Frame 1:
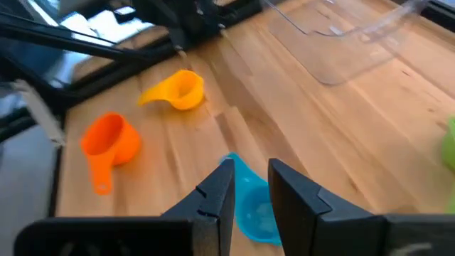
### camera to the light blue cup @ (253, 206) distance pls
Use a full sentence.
The light blue cup @ (253, 206) appears at a camera distance of 28.9 cm.

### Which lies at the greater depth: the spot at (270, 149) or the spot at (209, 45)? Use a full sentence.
In terms of distance to the camera, between the spot at (270, 149) and the spot at (209, 45) the larger belongs to the spot at (209, 45).

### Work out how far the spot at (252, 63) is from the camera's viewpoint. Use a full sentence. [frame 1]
The spot at (252, 63) is at a depth of 45.7 cm.

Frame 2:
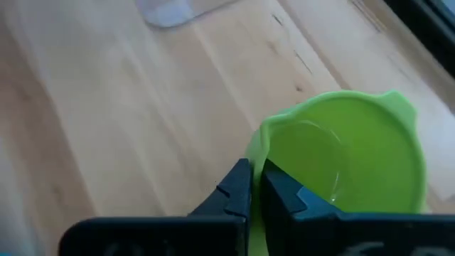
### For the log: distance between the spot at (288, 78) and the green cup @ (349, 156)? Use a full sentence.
A straight line from the spot at (288, 78) to the green cup @ (349, 156) would be 9.2 cm long.

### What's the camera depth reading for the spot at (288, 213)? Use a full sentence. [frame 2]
The photo places the spot at (288, 213) at a depth of 6.1 cm.

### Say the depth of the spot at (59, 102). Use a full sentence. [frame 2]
The distance from the camera to the spot at (59, 102) comes out to 19.1 cm.

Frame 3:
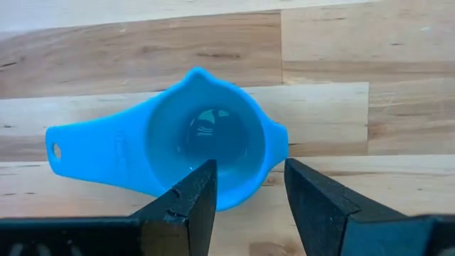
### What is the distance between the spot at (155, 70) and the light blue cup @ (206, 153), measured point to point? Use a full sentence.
The distance separating the spot at (155, 70) and the light blue cup @ (206, 153) is roughly 6.2 cm.

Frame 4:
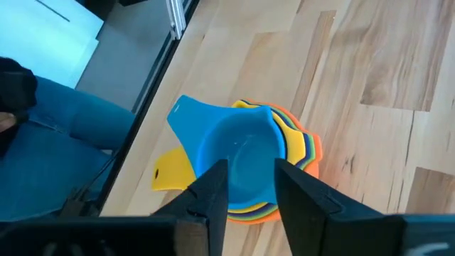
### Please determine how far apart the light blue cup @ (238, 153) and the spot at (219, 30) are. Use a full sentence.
Taking depth into account, the light blue cup @ (238, 153) and the spot at (219, 30) are 21.5 cm apart.

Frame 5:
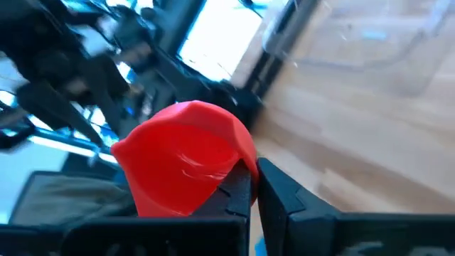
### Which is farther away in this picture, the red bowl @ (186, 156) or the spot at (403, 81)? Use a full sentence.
Seen from the camera, of the red bowl @ (186, 156) and the spot at (403, 81) the further one is the spot at (403, 81).

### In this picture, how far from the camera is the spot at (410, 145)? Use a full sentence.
The spot at (410, 145) is at a depth of 29.8 cm.

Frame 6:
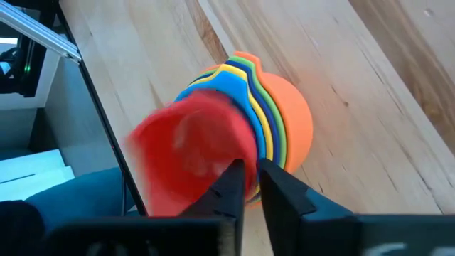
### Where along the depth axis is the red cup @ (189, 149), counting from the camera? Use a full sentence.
The red cup @ (189, 149) sits 12.6 cm from the camera.

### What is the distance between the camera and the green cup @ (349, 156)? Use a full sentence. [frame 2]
The camera sees the green cup @ (349, 156) at a depth of 13.6 cm.

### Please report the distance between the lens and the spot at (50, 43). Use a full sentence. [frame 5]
Along the camera's viewing axis, the spot at (50, 43) is 21.1 cm out.

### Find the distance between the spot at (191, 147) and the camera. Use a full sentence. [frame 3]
The spot at (191, 147) sits 14.4 cm from the camera.

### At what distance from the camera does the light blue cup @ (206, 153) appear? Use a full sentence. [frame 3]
The distance from the camera to the light blue cup @ (206, 153) comes out to 14.4 cm.

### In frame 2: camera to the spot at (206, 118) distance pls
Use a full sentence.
Measured from the camera, the spot at (206, 118) is 19.0 cm away.

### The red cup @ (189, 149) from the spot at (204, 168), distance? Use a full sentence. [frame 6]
distance from the red cup @ (189, 149) to the spot at (204, 168) is roughly 1.4 cm

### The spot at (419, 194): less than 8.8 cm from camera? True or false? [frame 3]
False.

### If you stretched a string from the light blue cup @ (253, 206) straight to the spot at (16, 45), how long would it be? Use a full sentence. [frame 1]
A straight line from the light blue cup @ (253, 206) to the spot at (16, 45) would be 56.0 cm long.

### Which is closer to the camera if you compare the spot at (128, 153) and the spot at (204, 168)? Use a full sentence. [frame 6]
In the comparison between the spot at (128, 153) and the spot at (204, 168), the closer to the camera is the spot at (204, 168).

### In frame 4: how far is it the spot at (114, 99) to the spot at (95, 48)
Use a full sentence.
The distance from the spot at (114, 99) to the spot at (95, 48) is 138.0 cm.

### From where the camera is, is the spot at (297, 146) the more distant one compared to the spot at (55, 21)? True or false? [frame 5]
True.

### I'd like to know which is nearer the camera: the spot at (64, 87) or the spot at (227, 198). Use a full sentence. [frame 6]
Of the spot at (64, 87) and the spot at (227, 198), the lower depth value goes to the spot at (227, 198).

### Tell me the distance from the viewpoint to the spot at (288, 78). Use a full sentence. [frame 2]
The spot at (288, 78) appears at a camera distance of 20.3 cm.

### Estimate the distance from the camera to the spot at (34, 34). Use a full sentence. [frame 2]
Along the camera's viewing axis, the spot at (34, 34) is 20.8 cm out.

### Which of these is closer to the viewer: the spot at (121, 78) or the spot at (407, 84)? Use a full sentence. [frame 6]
The nearer to the camera, of the spot at (121, 78) and the spot at (407, 84), is the spot at (407, 84).

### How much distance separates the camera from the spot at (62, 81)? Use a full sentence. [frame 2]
In camera coordinates, the spot at (62, 81) has a depth of 19.6 cm.

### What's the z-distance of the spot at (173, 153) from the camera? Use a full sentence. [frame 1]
The spot at (173, 153) sits 39.4 cm from the camera.

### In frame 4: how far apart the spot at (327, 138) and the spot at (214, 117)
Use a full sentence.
In the real scene, the spot at (327, 138) and the spot at (214, 117) are separated by 9.4 cm, point to point.

